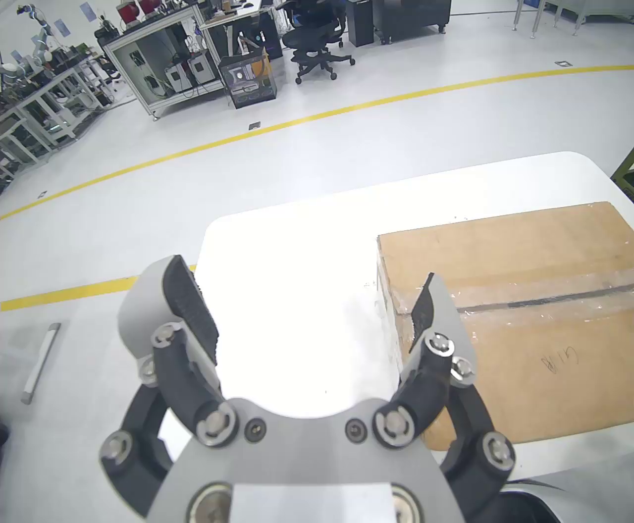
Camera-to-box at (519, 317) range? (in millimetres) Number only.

226

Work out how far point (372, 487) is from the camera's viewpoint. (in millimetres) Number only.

50

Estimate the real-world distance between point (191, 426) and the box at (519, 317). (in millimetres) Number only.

294

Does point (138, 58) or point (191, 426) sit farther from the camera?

point (138, 58)

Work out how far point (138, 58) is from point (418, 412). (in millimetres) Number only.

3887

